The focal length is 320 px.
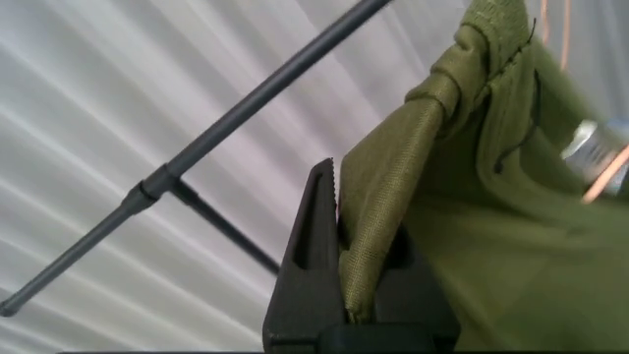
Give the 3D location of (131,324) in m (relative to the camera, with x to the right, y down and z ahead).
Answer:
(-0.716, 0.573, 1.245)

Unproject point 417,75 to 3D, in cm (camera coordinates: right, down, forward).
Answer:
(33.7, -33.4, 100.8)

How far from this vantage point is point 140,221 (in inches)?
41.15

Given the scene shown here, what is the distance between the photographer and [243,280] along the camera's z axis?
128.2 cm

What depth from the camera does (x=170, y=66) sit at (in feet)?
2.86

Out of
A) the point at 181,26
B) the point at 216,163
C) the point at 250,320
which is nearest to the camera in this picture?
the point at 181,26

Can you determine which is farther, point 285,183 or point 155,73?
point 285,183

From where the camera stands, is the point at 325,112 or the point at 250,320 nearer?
the point at 325,112

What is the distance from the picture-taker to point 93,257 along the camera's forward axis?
3.476ft

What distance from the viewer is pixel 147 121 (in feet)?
3.05

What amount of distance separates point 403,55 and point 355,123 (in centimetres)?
25.5

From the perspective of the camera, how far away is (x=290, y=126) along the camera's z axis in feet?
3.36

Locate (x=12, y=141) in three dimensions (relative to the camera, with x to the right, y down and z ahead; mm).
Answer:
(-822, -106, 858)

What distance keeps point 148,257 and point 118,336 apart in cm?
42.7

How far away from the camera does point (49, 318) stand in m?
1.17

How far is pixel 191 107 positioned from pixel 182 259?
561 mm

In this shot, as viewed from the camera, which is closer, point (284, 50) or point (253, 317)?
point (284, 50)

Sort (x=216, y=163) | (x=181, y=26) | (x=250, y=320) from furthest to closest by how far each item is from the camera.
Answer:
(x=250, y=320) → (x=216, y=163) → (x=181, y=26)

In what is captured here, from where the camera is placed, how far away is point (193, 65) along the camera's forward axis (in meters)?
0.89

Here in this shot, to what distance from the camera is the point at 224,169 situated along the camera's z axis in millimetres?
1072

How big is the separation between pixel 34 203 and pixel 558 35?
1.75 meters

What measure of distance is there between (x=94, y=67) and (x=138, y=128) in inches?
7.40

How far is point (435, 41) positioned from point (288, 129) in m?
0.53
